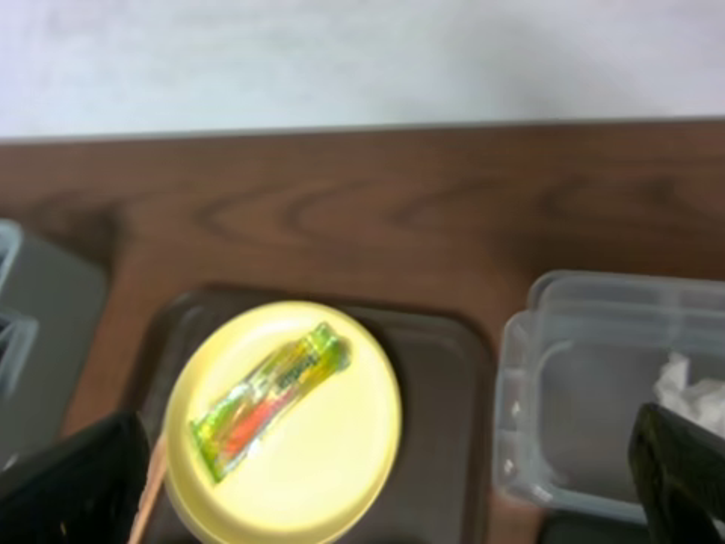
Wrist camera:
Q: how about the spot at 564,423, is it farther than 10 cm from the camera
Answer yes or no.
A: yes
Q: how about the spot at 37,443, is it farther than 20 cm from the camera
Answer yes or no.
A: yes
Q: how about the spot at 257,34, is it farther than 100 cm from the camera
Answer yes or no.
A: no
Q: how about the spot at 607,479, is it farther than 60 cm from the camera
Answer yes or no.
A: no
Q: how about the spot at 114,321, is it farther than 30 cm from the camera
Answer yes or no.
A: yes
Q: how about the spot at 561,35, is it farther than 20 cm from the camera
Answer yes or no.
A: yes
